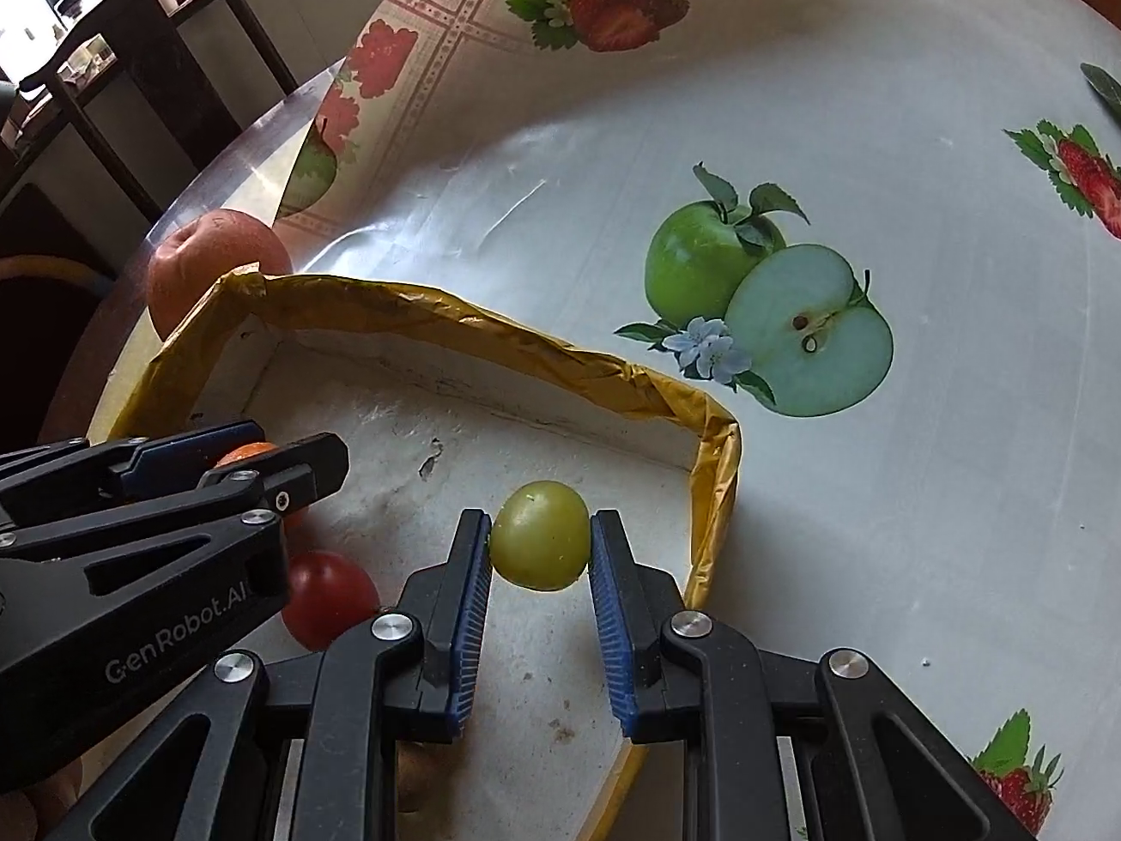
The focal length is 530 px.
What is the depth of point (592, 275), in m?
0.185
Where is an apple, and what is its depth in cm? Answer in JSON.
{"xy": [820, 343], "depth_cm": 15.1}
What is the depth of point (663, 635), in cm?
7.6
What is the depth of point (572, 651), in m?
0.131
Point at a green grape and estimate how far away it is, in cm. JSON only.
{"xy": [538, 541], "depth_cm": 11.0}
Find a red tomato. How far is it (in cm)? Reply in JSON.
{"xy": [333, 595], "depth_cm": 13.0}
